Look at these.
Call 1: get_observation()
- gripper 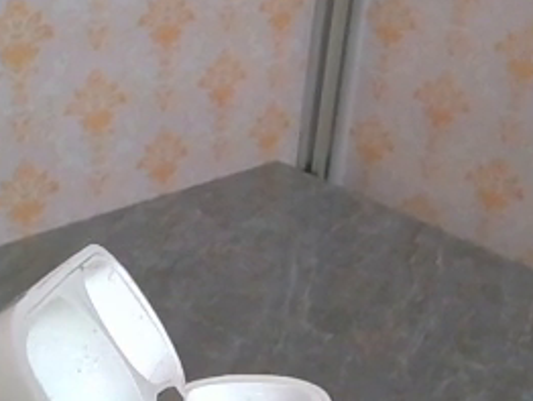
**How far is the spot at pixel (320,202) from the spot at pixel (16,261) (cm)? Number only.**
29.1

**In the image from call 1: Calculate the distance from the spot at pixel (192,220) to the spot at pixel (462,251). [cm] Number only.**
23.5

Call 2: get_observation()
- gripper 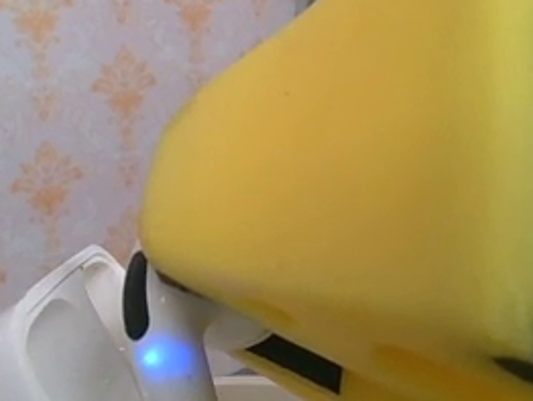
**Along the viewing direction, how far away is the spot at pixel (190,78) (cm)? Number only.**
65.5

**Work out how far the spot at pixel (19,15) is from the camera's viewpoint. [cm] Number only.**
53.5

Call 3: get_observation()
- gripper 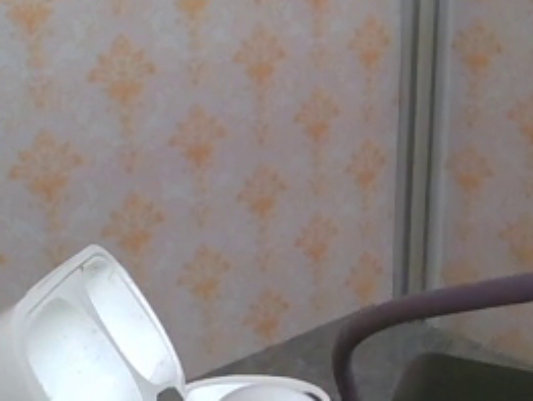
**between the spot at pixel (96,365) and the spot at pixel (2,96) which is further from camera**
spot at pixel (2,96)

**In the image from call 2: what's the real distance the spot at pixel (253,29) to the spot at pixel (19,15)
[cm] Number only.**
22.5

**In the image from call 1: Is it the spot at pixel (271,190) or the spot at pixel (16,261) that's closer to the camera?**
spot at pixel (16,261)

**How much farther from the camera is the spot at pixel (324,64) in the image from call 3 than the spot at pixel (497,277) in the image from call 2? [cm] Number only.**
73.4

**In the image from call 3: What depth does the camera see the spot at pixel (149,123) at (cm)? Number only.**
65.4

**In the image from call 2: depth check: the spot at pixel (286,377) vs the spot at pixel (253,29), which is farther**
spot at pixel (253,29)

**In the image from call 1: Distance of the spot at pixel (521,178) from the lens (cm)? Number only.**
73.3

